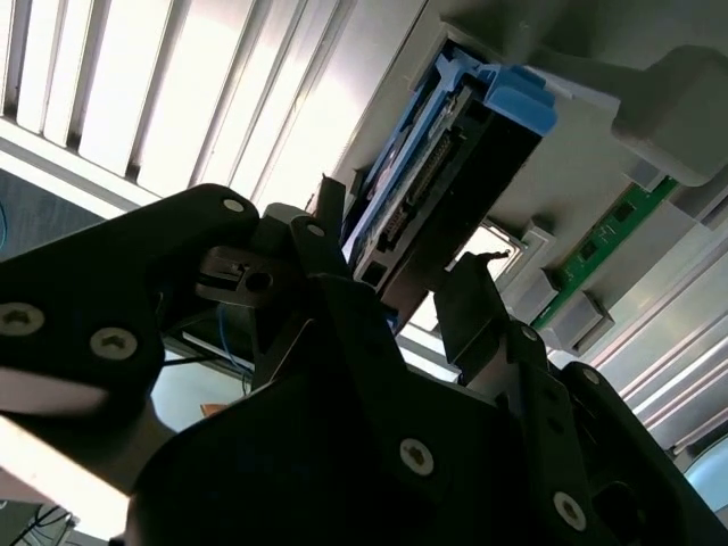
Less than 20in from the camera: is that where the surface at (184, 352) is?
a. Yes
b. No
b
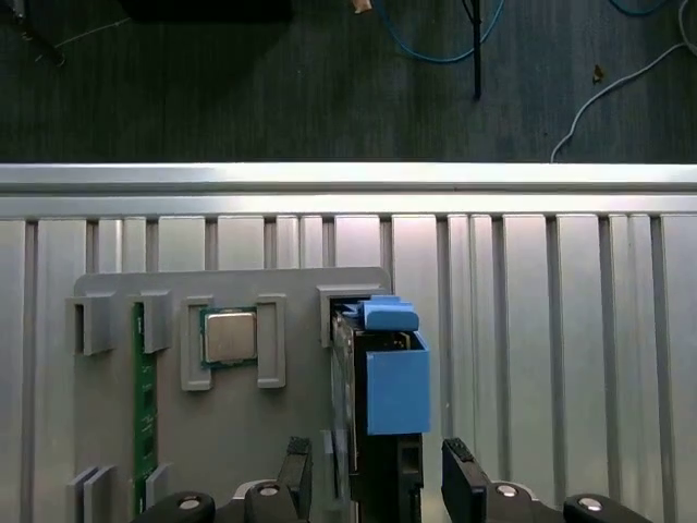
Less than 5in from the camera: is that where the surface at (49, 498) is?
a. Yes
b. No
b
